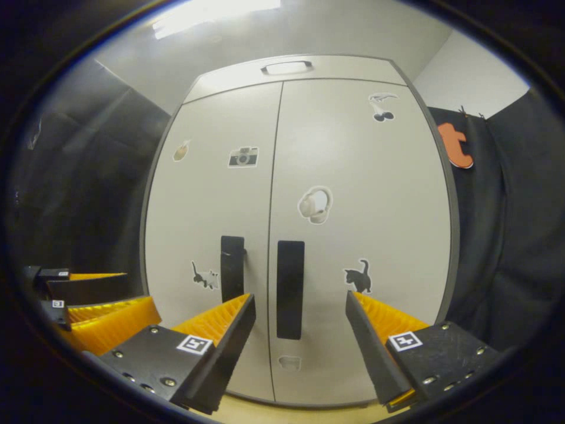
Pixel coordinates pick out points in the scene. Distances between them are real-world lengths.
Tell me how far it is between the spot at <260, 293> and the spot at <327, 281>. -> About 8.9cm.
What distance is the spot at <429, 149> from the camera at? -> About 19.5cm.
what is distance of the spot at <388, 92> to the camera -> About 22.8cm.
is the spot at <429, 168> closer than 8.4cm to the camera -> No.
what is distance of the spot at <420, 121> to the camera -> About 20.4cm.
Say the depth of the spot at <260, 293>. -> About 22.3cm.
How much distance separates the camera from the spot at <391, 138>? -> About 21.4cm.
